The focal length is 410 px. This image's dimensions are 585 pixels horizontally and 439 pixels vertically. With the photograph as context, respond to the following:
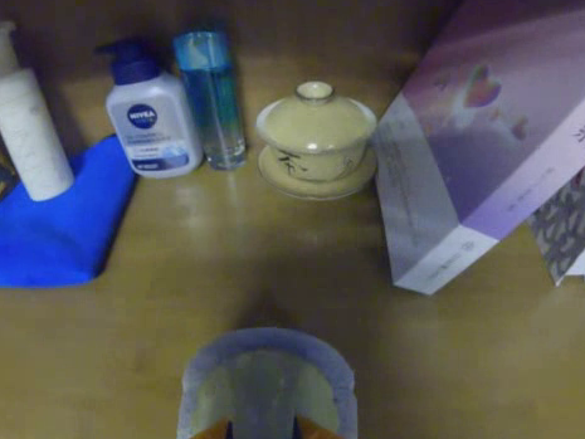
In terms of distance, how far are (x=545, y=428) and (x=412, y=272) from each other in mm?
136

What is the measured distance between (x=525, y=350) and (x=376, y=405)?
0.101 metres

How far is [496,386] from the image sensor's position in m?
0.188

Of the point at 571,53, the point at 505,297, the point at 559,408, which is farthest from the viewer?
the point at 505,297

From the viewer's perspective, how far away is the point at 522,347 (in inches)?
8.01

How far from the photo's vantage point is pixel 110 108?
0.883 ft

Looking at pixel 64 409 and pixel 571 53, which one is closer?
pixel 571 53

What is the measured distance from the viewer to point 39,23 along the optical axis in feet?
0.769

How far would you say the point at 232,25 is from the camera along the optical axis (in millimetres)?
262

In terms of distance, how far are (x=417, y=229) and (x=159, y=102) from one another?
0.199 m

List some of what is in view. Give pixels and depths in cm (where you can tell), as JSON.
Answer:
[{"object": "countertop", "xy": [57, 371], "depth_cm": 20.0}, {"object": "pale cup", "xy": [267, 385]}]

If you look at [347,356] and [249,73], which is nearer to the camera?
[347,356]

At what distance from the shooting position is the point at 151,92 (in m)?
0.261

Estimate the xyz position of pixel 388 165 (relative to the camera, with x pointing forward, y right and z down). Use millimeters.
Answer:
(285, 69, -46)

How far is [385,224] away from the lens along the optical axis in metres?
0.262

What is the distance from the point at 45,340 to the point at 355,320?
0.652ft

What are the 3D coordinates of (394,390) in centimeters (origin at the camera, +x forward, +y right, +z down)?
(19.2, 5.6, 10.2)

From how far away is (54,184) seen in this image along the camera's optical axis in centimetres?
29.7
